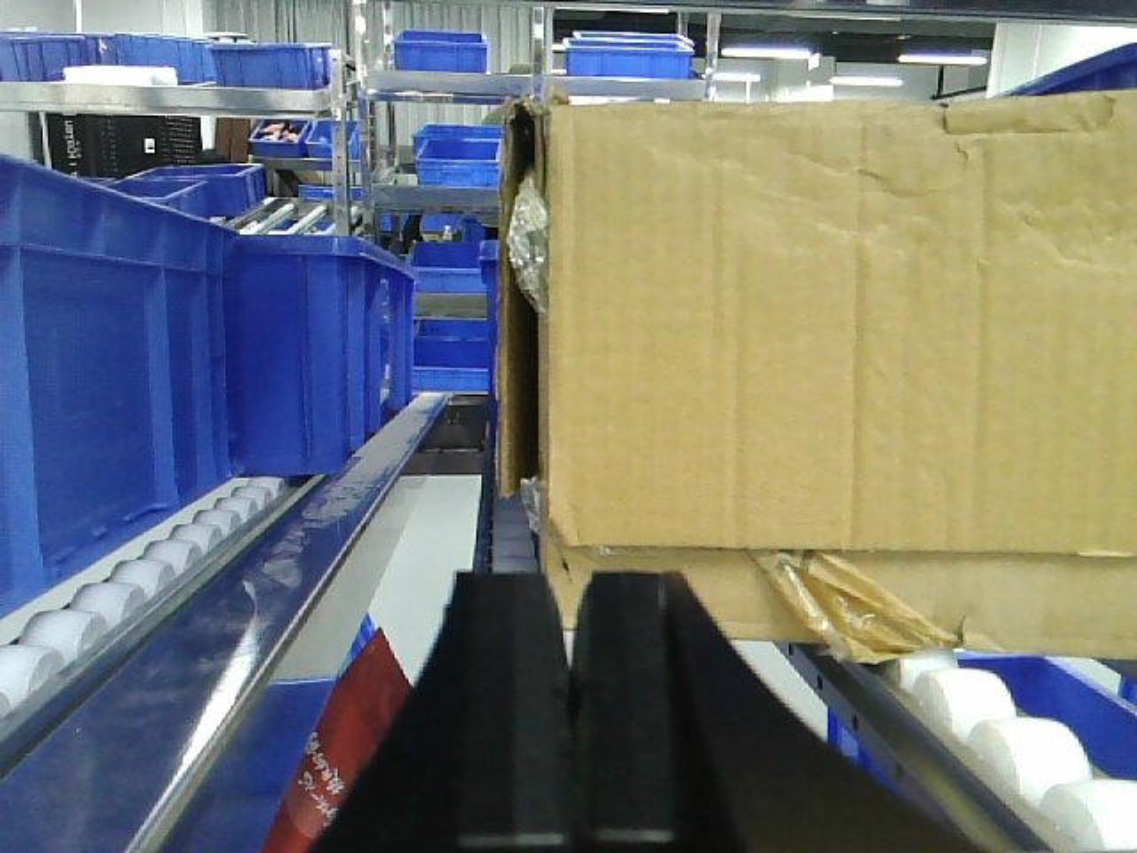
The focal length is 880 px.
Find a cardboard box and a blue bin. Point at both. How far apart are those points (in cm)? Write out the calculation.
Cardboard box: pixel (839, 327), depth ~ 29.8 cm
Blue bin: pixel (270, 66), depth ~ 235.9 cm
Offset across the image ~ 124.3 cm
Depth offset = 235.9 - 29.8 = 206.1 cm
Straight-line distance = sqrt(offset across the image**2 + depth offset**2) = sqrt(124.3**2 + 206.1**2) = 240.7 cm
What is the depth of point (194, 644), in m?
0.254
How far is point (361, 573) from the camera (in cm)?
38.2
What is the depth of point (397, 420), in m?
0.755
